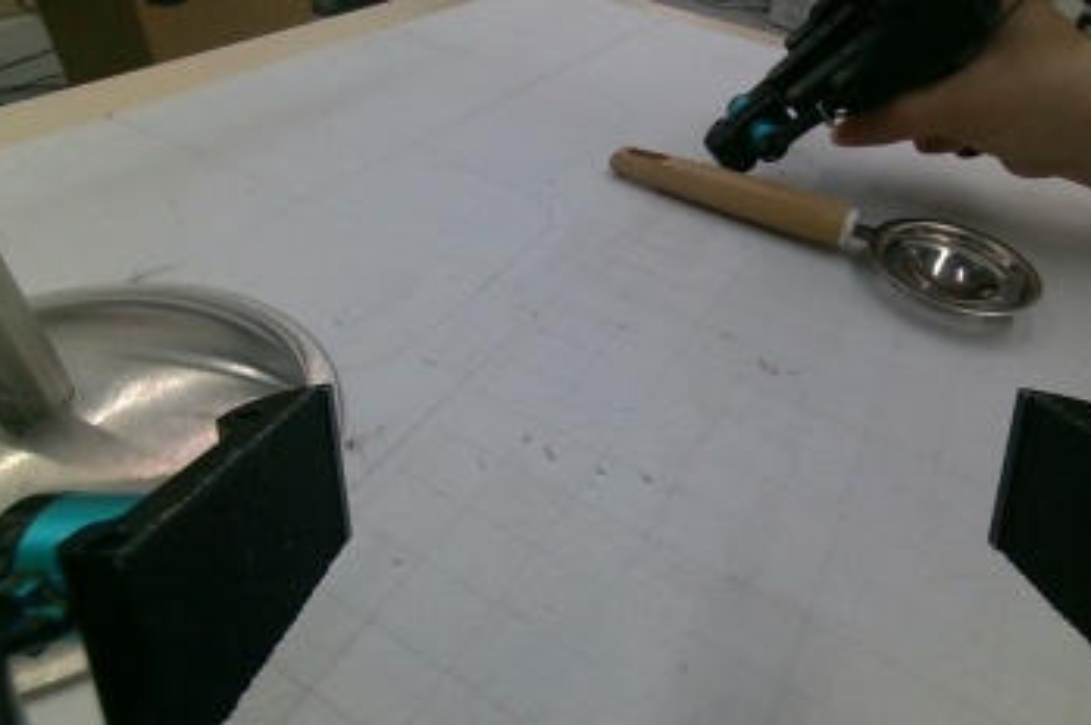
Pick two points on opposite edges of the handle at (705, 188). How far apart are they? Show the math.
Real size ≈ 12.7 cm
Edge pixels: (610, 163), (852, 228)
Size in the image = √((852 - 610)² + (228 - 163)²) = 251 px
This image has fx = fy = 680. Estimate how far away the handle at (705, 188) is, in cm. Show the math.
Depth = focal length × real size / size in the image = 680 × 12.7 / 251 = 34.4 cm
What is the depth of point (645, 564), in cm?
18.6
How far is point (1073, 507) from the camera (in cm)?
8.1
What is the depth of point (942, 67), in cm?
31.4
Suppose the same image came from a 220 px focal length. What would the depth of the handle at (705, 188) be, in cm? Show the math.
Depth = focal length × real size / size in the image = 220 × 12.7 / 251 = 11.1 cm
